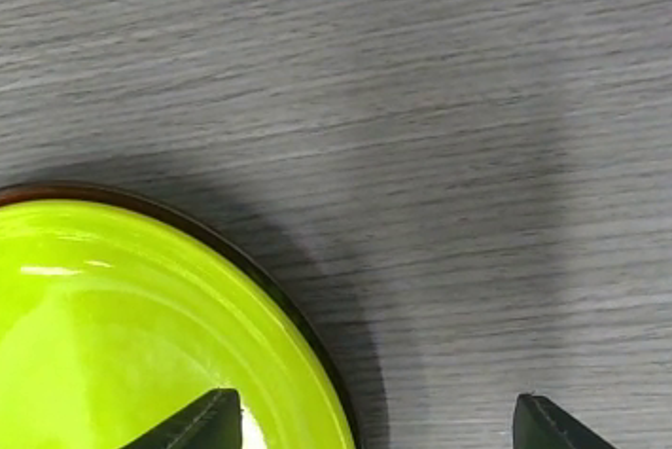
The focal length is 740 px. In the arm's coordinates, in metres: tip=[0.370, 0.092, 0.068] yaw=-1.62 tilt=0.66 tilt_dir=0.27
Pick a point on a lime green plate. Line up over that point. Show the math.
Lime green plate: at (46, 328)
Spot straight below the gripper: (422, 341)
Error right in the picture ≈ -0.106 m
Error up in the picture ≈ -0.001 m
Picture right, in the arm's axes = (cos(yaw), sin(yaw)) = (cos(-1.62), sin(-1.62)) = (-0.049, -0.999)
Picture up, in the arm's axes = (-sin(yaw), cos(yaw)) = (0.999, -0.049)
Move = error right × picture right + error up × picture up = -0.106 × (-0.049, -0.999) + (-0.001) × (0.999, -0.049) = (0.004, 0.106) m
Target = tip + move = (0.370, 0.092) + (0.004, 0.106) = (0.374, 0.198) m
Length of the move = √(0.004² + 0.106²) = 0.106 m
Lined up before moving (within 0.02 m)? 0.106 ≥ 0.02, so no
